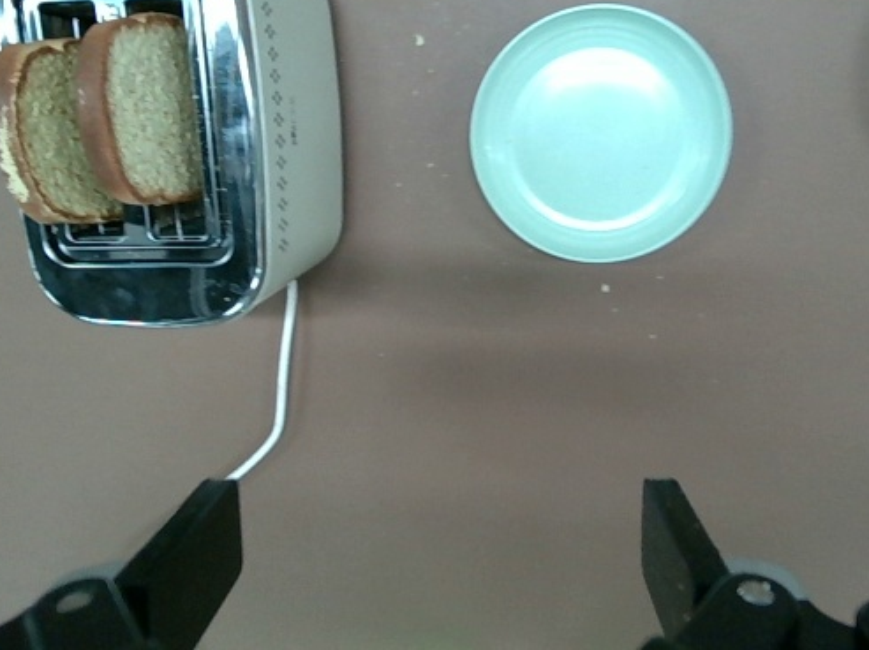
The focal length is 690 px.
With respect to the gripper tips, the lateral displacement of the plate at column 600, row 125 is 3.9 inches right.
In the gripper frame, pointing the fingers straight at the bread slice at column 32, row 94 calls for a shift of 9.2 inches left and 4.7 inches up.
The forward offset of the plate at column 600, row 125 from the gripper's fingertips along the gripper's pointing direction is 15.4 inches.
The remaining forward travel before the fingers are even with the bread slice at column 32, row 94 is 8.2 inches.
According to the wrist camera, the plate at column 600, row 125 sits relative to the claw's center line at 4.5 inches up.
